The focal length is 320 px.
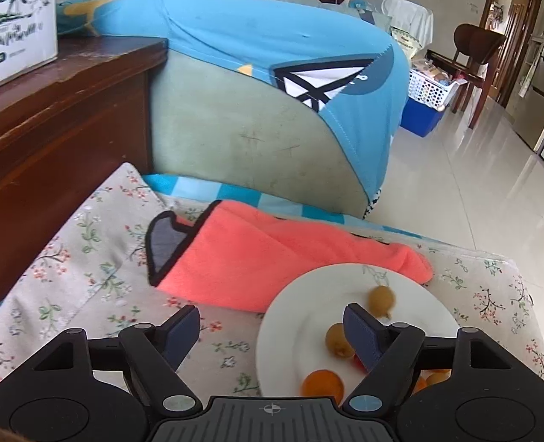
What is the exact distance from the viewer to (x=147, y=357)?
0.079 meters

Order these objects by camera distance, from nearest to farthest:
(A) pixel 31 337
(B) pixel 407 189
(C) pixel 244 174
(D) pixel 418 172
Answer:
1. (A) pixel 31 337
2. (C) pixel 244 174
3. (B) pixel 407 189
4. (D) pixel 418 172

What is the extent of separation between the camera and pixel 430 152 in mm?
1465

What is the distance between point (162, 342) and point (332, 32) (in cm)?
32.6

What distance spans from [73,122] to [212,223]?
0.558 feet

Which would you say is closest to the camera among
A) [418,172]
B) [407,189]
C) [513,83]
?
[407,189]

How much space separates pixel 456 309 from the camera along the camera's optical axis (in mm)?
309

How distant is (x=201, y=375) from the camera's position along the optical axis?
221 mm

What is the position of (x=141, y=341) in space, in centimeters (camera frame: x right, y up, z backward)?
(-4.0, -3.7, -8.8)

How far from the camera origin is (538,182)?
1.653 metres

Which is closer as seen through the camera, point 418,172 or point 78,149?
point 78,149

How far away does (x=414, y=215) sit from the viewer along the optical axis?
1.017 meters

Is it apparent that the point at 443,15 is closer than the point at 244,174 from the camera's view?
No

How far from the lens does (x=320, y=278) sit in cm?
29.3

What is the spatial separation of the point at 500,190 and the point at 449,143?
43.9cm

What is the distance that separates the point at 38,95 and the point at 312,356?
30.2cm

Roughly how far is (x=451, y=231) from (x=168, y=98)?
39.15 inches

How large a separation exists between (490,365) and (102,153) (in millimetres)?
370

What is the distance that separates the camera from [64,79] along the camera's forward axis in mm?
205

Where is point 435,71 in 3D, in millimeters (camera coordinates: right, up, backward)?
(878, 818, -1422)

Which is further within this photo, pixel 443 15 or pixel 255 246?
pixel 443 15

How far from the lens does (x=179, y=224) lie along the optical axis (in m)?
0.298

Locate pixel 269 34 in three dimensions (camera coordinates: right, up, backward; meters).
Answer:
(-0.003, 0.204, -0.306)
